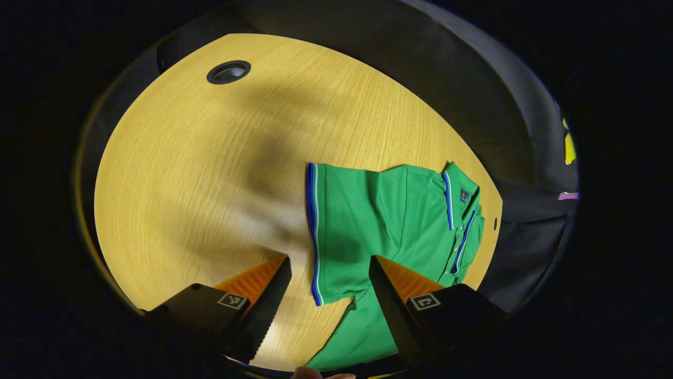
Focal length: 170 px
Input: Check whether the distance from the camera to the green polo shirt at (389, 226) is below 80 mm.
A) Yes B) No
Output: B
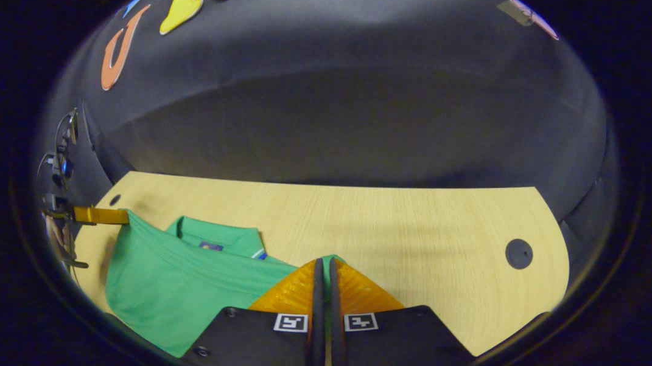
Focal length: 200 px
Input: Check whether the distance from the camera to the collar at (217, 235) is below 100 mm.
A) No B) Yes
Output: A
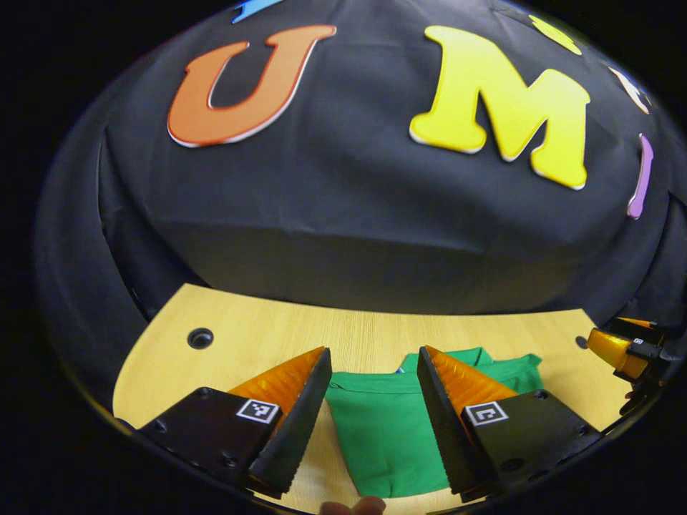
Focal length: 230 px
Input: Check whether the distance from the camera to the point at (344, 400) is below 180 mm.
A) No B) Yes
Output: A
